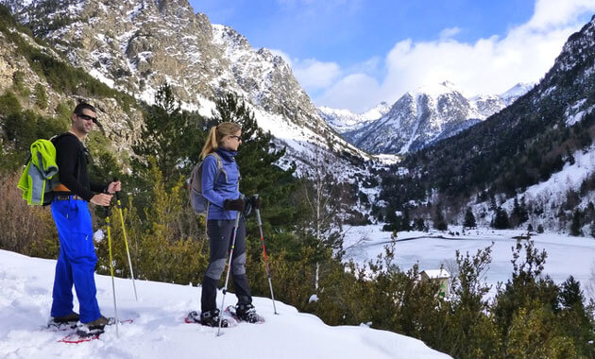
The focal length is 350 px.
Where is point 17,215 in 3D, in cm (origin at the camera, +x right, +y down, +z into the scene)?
(-605, 79, 759)

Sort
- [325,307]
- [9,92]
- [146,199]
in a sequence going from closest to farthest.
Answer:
[325,307], [146,199], [9,92]

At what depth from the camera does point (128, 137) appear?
2477 inches

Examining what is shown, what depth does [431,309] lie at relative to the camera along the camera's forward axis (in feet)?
16.1

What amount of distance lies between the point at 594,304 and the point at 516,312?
17023mm

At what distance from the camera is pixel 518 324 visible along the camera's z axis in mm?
3854

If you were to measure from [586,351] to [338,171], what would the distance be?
39.6 ft

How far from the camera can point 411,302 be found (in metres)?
5.01

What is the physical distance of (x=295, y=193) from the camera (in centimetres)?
2041

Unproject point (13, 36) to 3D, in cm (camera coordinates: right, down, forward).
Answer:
(-4632, -2335, 5738)

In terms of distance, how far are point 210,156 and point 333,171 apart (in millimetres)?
15442

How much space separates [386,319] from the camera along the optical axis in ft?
16.2

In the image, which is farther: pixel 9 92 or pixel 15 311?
pixel 9 92

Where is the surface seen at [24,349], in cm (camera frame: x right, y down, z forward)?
(-207, 128, 266)

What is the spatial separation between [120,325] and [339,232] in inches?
631

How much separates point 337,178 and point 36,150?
16.4m

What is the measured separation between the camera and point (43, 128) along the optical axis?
3722cm

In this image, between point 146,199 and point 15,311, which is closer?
point 15,311

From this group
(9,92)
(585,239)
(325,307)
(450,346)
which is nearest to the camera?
(450,346)

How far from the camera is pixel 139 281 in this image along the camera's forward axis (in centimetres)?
490

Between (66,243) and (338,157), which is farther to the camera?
(338,157)

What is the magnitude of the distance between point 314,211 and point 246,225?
4401mm

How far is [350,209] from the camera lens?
21.7m
